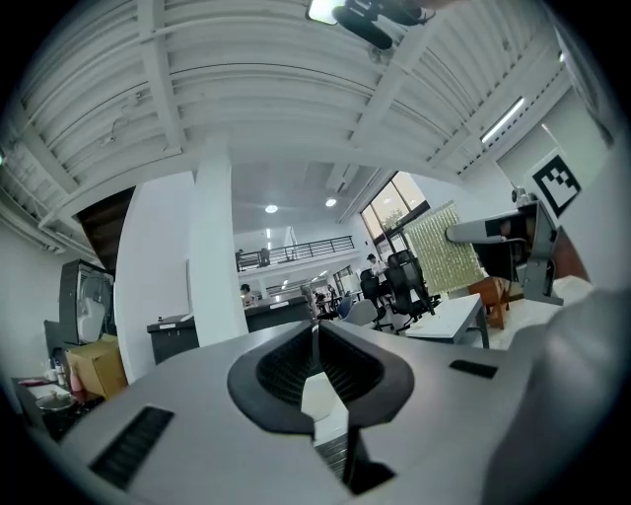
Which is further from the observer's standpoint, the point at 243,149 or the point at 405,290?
the point at 405,290

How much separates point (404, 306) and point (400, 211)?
4694 millimetres

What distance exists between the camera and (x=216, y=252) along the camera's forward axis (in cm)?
70.1

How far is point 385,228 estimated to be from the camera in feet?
19.920

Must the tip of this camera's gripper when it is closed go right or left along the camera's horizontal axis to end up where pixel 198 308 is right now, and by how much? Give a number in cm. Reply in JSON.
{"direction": "left", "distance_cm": 55.8}

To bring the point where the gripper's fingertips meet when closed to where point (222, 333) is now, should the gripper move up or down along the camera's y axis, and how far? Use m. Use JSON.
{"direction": "down", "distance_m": 0.337}

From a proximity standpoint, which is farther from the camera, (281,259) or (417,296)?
(281,259)

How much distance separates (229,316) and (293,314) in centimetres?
49.8

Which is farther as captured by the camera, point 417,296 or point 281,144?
point 417,296

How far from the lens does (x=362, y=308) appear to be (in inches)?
62.68

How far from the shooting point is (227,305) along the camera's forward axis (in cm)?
62.4

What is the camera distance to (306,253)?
6.405 meters

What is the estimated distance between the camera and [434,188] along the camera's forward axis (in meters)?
3.681

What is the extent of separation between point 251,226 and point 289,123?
5.293 m

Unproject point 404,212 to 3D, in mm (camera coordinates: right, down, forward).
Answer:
(3413, -1397, 5063)

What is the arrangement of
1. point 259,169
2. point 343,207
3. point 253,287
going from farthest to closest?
point 343,207 > point 253,287 > point 259,169

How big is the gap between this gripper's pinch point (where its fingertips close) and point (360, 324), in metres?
1.770

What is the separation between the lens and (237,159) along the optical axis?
119.5cm

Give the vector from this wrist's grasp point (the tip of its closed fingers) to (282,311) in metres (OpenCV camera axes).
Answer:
(-0.233, 0.381, 0.879)

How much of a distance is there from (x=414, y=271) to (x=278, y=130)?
7.310ft

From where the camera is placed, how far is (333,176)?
502.4 cm

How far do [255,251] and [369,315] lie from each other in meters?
5.586

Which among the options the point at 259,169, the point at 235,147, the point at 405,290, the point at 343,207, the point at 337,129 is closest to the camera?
the point at 235,147

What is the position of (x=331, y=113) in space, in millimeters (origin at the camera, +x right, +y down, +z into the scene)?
(179, -1415, 1232)

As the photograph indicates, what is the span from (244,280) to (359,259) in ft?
16.674

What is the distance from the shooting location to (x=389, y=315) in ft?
7.600

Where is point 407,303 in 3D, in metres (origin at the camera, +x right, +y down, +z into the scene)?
(1.183, 0.687, 1.654)
